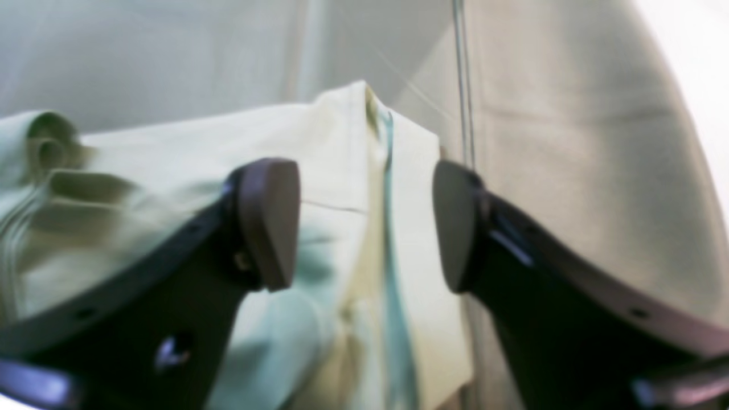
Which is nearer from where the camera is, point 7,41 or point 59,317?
point 59,317

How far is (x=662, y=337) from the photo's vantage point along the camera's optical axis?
47 millimetres

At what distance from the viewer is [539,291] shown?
66 mm

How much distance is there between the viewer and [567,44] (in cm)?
27.4

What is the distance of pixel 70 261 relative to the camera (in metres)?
0.158

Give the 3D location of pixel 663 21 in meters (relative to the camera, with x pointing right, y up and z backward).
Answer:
(0.293, 0.181, -0.301)

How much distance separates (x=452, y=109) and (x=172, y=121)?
21.1cm

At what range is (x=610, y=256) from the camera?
0.661ft

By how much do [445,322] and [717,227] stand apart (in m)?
0.205

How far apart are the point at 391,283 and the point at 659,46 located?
32.9cm

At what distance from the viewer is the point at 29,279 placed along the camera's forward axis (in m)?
0.153

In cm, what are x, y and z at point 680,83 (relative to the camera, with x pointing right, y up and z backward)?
(27.0, 10.5, -26.3)

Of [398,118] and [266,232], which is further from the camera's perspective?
[398,118]

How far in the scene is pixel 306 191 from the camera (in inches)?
7.27

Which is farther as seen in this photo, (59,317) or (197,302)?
(197,302)

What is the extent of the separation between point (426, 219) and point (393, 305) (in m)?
0.058

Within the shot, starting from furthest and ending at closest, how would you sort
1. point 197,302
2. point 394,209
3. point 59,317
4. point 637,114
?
point 637,114, point 394,209, point 197,302, point 59,317

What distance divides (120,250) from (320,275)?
4.16 inches

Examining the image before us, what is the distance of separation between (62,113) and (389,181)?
25.0 centimetres

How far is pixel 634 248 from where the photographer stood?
20.4 centimetres

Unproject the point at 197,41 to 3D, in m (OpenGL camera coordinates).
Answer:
(-0.143, 0.139, -0.263)

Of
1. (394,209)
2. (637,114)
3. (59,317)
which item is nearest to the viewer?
(59,317)

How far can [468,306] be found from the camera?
186 mm
